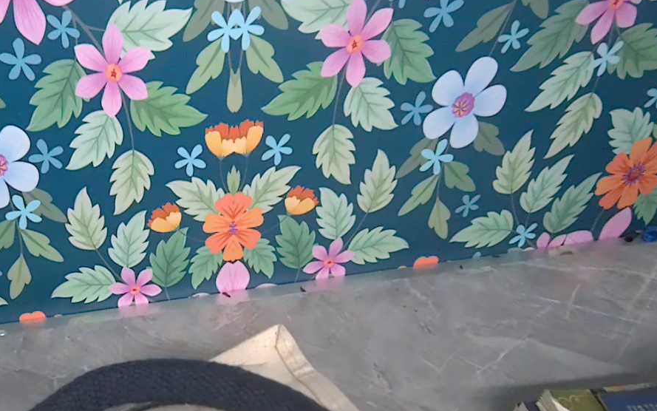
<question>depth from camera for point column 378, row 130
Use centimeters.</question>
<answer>57.5 cm</answer>
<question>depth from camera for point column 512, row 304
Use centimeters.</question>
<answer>63.2 cm</answer>
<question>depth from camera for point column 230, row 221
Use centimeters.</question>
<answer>56.0 cm</answer>
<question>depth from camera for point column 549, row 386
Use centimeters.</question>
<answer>53.0 cm</answer>
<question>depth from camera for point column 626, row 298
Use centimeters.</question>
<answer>66.5 cm</answer>
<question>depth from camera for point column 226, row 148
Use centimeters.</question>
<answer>52.1 cm</answer>
